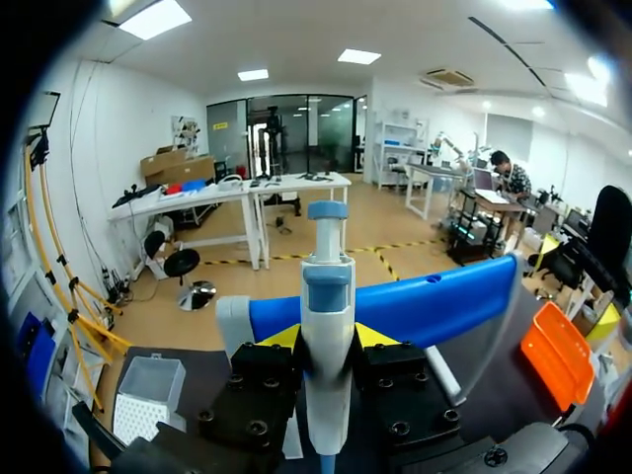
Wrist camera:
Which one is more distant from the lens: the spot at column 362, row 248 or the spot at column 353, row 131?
The spot at column 353, row 131

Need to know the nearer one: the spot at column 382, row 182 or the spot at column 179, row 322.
The spot at column 179, row 322

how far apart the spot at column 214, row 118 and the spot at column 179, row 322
5.25 meters

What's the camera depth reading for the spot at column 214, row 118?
4.16 meters

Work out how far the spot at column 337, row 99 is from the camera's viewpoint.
4.59 meters

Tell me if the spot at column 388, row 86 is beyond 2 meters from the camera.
Yes

